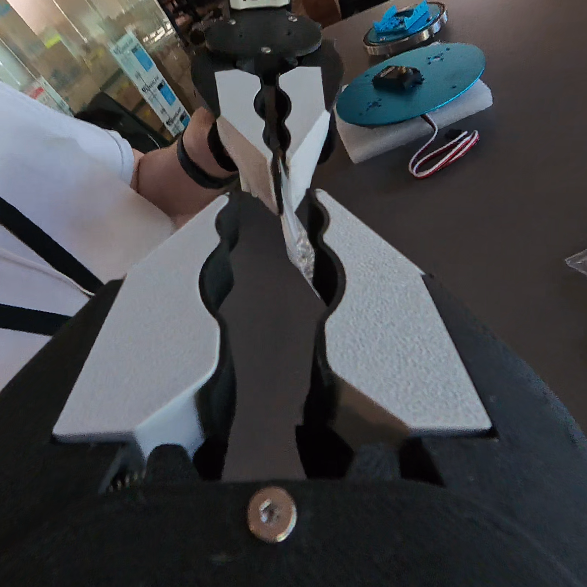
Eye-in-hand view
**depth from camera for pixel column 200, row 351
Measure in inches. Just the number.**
3.1

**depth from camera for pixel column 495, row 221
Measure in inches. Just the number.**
9.4

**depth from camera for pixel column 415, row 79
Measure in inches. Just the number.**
12.1

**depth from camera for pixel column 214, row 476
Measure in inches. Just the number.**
8.8

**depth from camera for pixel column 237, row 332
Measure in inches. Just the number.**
11.0

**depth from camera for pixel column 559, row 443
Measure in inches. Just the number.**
2.7

